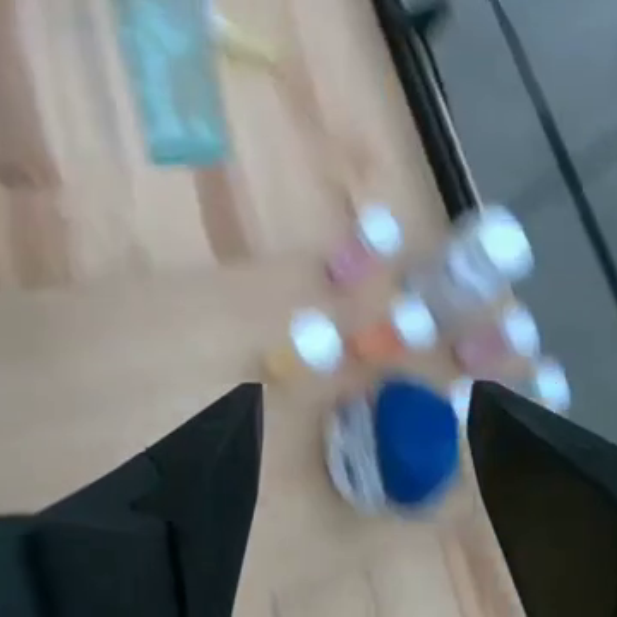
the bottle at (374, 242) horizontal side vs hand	right
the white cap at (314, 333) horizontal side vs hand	left
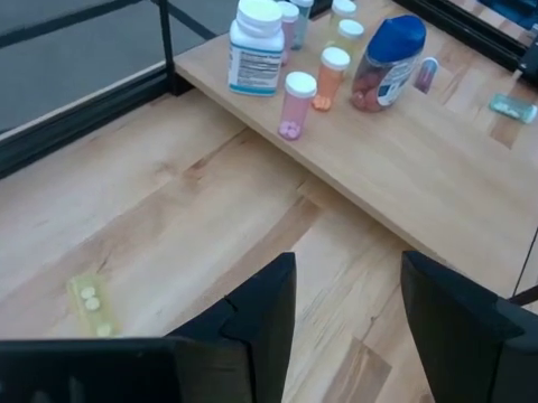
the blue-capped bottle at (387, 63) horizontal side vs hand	right
